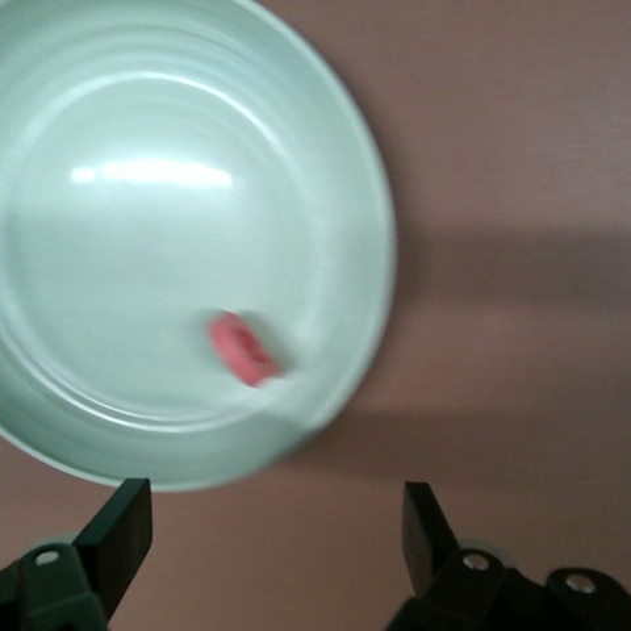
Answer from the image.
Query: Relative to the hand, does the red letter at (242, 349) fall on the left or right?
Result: left
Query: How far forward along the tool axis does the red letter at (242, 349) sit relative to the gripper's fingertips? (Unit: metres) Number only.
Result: 0.051
